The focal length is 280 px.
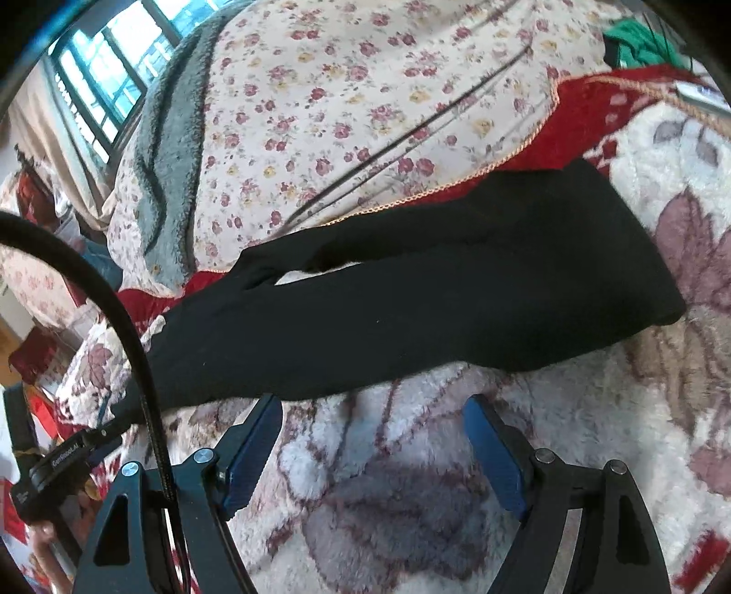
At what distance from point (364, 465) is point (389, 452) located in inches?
0.52

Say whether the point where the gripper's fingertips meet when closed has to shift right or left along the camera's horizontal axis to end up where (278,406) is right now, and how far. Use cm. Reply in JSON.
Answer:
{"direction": "left", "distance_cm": 3.9}

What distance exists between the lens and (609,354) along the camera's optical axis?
0.105 m

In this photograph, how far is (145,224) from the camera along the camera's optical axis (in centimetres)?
52.0

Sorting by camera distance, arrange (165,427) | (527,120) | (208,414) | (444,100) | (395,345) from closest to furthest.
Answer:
(395,345), (208,414), (165,427), (527,120), (444,100)

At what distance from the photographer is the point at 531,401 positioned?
10.7 cm

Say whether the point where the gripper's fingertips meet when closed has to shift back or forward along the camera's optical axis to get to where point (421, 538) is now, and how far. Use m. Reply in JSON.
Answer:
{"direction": "back", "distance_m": 0.039}

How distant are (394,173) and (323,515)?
0.375 meters

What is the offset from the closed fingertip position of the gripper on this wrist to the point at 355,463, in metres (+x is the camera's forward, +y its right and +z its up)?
(-0.007, -0.007, -0.029)

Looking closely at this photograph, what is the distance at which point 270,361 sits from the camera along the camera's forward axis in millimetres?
185

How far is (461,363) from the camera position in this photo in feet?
0.449

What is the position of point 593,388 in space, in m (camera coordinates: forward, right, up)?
(0.099, 0.106, -0.030)

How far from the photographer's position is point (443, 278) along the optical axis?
167mm

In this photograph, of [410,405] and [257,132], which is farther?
[257,132]

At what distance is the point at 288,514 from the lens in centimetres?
11.5

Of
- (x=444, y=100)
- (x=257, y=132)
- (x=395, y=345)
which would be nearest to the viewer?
(x=395, y=345)

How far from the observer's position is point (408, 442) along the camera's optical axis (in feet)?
0.392

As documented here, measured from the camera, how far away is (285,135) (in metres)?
0.371

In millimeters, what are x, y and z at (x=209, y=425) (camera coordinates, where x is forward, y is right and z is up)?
(177, -119, -75)

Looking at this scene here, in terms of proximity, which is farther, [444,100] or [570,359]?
[444,100]

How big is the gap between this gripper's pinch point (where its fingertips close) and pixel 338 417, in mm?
28

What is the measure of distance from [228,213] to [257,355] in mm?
390

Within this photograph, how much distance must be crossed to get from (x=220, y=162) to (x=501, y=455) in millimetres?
598

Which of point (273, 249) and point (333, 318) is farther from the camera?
point (273, 249)

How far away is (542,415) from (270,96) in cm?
55.6

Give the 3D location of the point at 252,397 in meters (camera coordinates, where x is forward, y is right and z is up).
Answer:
(0.181, -0.081, -0.051)

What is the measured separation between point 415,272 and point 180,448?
0.766 ft
